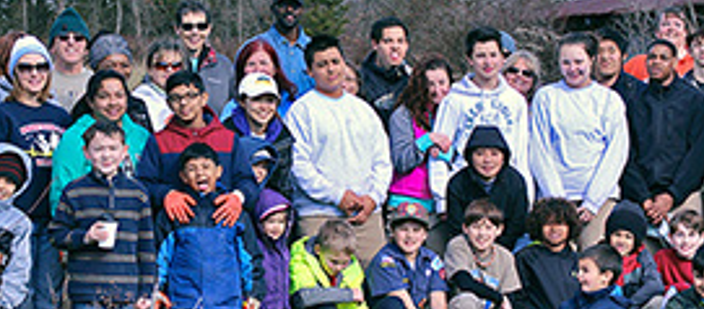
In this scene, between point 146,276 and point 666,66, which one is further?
point 666,66

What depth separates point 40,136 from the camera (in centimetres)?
623

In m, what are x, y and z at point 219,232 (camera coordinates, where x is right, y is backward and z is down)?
(-0.67, -6.04, 0.40)

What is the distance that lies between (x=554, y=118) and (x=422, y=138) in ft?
2.72

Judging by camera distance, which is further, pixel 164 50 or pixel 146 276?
pixel 164 50

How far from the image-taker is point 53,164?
614 centimetres

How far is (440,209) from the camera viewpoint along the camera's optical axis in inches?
282

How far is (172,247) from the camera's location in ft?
19.8

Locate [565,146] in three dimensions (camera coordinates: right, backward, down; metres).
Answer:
(1.31, -7.14, -0.05)

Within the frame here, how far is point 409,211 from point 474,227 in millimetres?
388

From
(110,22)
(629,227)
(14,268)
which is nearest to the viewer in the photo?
(14,268)

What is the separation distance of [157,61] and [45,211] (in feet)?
4.04

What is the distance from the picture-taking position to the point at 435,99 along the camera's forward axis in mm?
7422

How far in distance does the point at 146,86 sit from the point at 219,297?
1.71 meters

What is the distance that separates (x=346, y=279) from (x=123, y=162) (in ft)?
4.89

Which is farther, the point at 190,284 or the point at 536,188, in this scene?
the point at 536,188

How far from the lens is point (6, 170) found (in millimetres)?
5443

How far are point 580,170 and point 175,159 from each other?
2.49m

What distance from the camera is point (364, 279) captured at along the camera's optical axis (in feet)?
22.6

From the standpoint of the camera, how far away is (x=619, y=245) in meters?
6.75

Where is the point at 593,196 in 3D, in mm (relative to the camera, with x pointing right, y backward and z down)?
(1466, -7018, 252)

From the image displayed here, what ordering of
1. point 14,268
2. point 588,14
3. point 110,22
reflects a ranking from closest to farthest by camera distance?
point 14,268, point 588,14, point 110,22

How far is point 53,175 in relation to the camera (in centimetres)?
610
